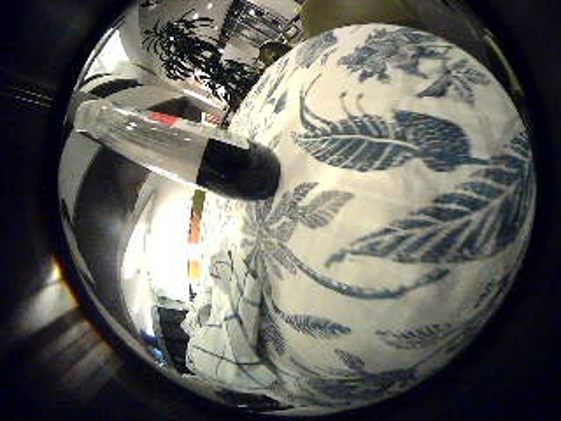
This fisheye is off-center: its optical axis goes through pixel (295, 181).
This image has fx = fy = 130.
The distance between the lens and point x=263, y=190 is 3.8 in.
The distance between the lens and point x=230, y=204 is 7.8 in.
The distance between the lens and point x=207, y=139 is 2.7 in.
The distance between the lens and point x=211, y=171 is 2.8 in.
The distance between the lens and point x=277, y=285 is 2.9 in.
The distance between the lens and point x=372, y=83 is 2.4 in.
